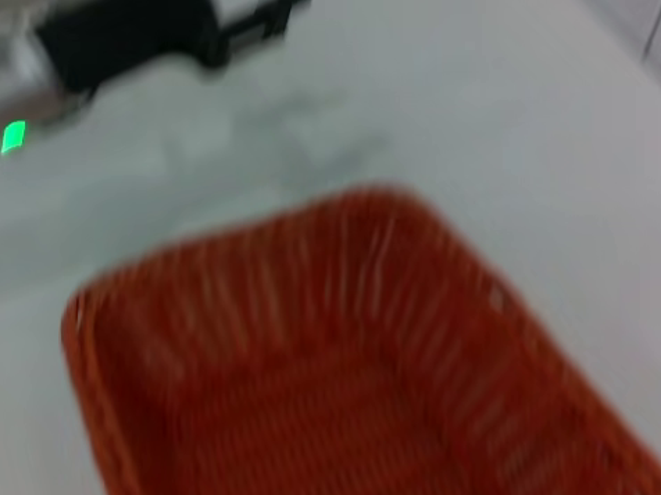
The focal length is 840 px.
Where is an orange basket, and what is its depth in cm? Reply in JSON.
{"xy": [317, 393], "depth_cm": 45.8}
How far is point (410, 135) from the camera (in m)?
0.595
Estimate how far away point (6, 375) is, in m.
0.481
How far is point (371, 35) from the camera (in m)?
0.670
